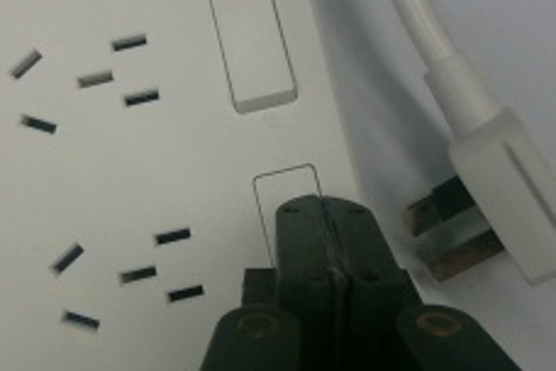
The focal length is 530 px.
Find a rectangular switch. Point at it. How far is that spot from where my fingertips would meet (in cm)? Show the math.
Where the fingertips would meet: pixel (314, 240), depth: about 11.2 cm
Rectangular switch: pixel (259, 76), depth: about 11.6 cm
Forward = object depth - fingertip depth = 11.6 - 11.2 = 0.4 cm
Right of the fingertips: about -1.2 cm
Down from the fingertips: about -3.5 cm
Distance = sqrt(forward^2 + right^2 + down^2) = sqrt(0.4^2 + (-1.2)^2 + (-3.5)^2) = 3.7 cm
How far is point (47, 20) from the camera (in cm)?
11.7
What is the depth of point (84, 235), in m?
0.115
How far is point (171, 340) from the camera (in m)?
0.114
